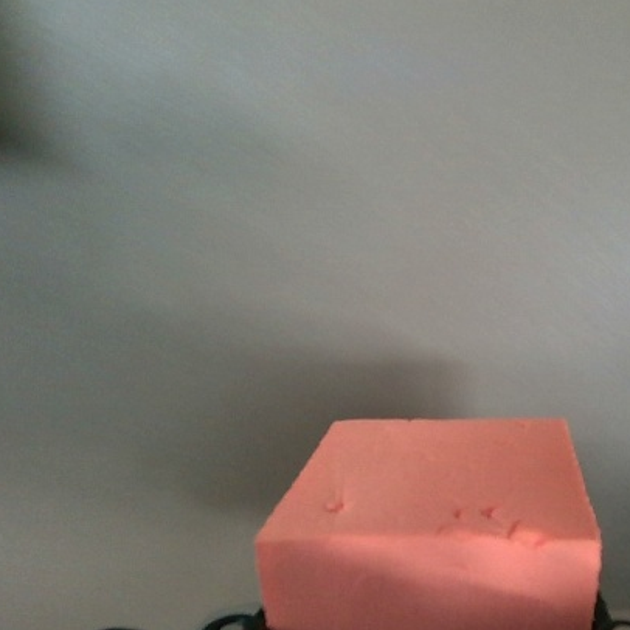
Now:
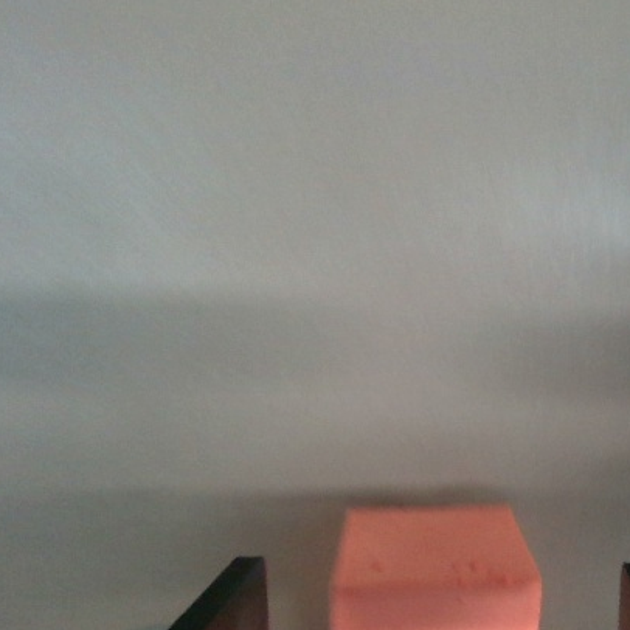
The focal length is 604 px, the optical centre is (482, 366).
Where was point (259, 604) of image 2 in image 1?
on the gripper
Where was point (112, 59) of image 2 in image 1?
[538, 235]
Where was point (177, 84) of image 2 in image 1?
[579, 274]
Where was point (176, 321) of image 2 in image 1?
hidden
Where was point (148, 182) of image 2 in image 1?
[514, 341]
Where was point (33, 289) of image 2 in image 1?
[378, 388]
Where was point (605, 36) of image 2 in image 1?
out of view
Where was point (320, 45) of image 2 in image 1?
out of view
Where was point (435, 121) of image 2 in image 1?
out of view
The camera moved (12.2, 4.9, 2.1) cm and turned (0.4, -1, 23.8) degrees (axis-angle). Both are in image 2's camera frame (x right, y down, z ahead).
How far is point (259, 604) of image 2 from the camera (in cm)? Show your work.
Match in image 1: it moves with the camera, so can't triangulate
Depth by eye ≈ 14.6 cm
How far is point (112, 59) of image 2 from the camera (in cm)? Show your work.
Match in image 1: (538, 235)
Lens distortion: small
Corrected for the turn = (538, 235) rotated by (-0.4, 1, -23.8) degrees = (491, 226)
Disparity in x = 491 - 112 = 379 px
Pixels from centre = 491 - 482 = 9 px
Depth = (focal length × move right - pixels from centre × move ahead) / disparity = (604 × 12.2 - 9 × 2.1) / 379 = (7368.8 - 18.9) / 379 = 7349.9 / 379 = 19.4 cm
